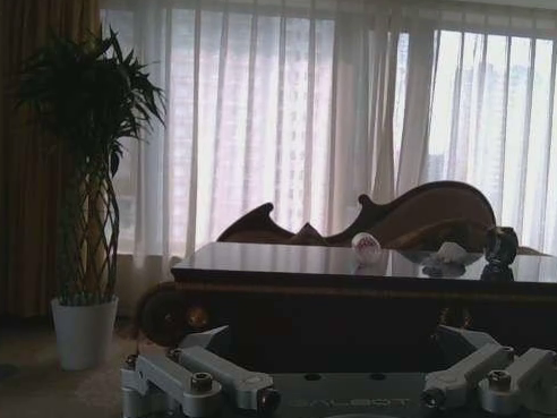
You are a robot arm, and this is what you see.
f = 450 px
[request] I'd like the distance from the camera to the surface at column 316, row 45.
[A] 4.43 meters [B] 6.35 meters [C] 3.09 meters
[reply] [C]
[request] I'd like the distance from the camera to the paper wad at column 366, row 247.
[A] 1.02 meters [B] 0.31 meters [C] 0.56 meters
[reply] [A]
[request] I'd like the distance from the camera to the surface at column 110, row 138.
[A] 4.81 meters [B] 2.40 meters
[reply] [B]
